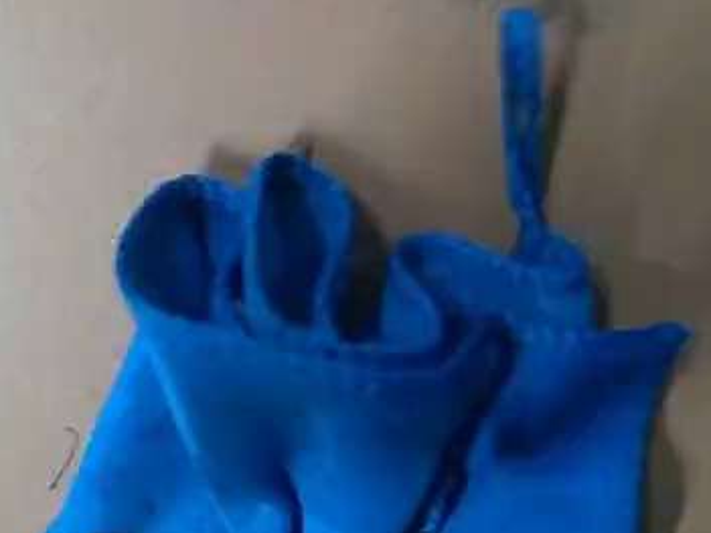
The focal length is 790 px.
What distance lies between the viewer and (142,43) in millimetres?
146

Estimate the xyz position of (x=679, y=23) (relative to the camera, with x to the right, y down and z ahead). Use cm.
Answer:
(5.9, -4.4, 14.8)

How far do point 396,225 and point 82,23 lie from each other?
0.07 m

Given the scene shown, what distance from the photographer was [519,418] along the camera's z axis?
0.16m

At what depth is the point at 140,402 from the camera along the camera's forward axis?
15.6 cm

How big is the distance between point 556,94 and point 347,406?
7.1 centimetres

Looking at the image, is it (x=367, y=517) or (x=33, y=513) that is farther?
(x=33, y=513)

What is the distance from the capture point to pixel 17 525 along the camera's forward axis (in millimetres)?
189

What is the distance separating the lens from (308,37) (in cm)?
14.7

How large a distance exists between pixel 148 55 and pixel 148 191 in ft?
0.09

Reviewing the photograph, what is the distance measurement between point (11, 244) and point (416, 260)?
0.08 meters

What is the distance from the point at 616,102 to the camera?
0.15 metres

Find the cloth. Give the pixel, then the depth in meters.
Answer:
(325, 412), 0.141 meters

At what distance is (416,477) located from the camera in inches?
6.00

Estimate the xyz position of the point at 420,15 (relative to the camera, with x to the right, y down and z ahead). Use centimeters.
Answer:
(1.2, -4.6, 14.6)

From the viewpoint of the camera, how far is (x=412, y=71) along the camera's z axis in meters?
0.15

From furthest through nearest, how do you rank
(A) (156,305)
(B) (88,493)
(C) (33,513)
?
1. (C) (33,513)
2. (B) (88,493)
3. (A) (156,305)
